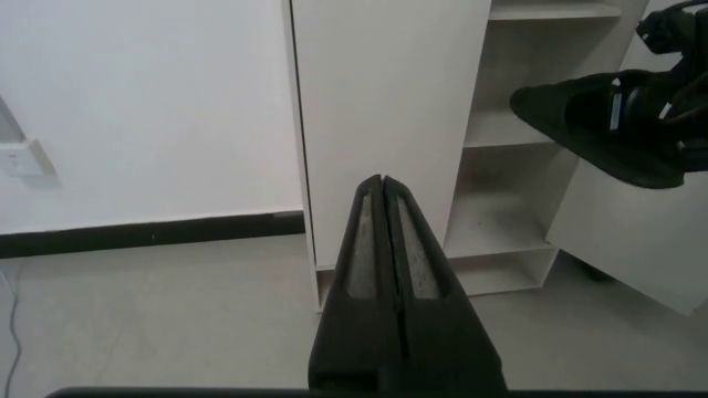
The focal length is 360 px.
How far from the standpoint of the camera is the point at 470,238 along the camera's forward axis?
65.9cm

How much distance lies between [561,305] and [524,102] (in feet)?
1.685

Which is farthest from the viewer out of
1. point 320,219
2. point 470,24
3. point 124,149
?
point 124,149

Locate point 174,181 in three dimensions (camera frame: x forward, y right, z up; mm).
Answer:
(705, -352, 42)

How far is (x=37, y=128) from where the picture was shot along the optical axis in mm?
615

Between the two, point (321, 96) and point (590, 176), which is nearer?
point (321, 96)

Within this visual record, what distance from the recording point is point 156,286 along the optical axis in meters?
0.699

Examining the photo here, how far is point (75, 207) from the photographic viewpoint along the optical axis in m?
0.703

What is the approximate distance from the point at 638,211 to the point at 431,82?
0.339 metres

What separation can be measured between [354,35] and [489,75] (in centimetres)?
39.8

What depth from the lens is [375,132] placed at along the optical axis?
1.497 feet

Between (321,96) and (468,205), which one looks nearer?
(321,96)

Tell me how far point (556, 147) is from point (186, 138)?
0.664 m

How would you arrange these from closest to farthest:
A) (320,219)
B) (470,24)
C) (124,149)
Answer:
(470,24) < (320,219) < (124,149)

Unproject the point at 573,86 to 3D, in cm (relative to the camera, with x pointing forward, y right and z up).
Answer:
(33.0, 20.7, 10.8)

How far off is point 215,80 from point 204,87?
2.5 centimetres

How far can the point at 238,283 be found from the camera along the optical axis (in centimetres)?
70.8

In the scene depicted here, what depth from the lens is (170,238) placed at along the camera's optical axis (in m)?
0.758

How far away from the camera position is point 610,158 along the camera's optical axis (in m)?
0.303

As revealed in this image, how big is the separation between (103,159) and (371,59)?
556mm

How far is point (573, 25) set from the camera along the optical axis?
551 mm

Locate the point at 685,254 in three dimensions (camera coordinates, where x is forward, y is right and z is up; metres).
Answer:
(0.466, 0.443, -0.069)

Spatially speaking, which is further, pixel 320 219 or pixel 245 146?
pixel 245 146
